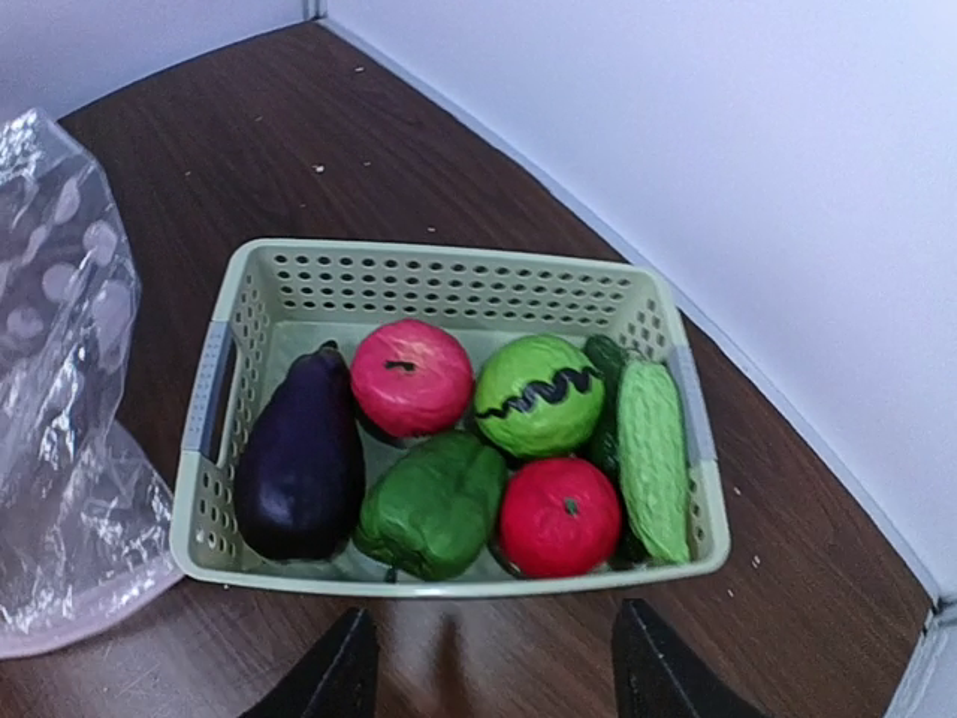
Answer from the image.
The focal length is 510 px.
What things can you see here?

I can see a pale basket of toy-like produce, including an eggplant, a green pepper, two red or pink round fruits, a round green one with a dark squiggle and long green cucumber-like ones, plus clear plastic on the left, a dark wooden surface, pale walls and two gripper fingers.

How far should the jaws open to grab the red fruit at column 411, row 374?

2.8 in

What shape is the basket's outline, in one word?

Rectangular

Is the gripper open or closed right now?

The gripper is open, with its two dark fingers spread apart.

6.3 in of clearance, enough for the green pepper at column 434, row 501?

Yes

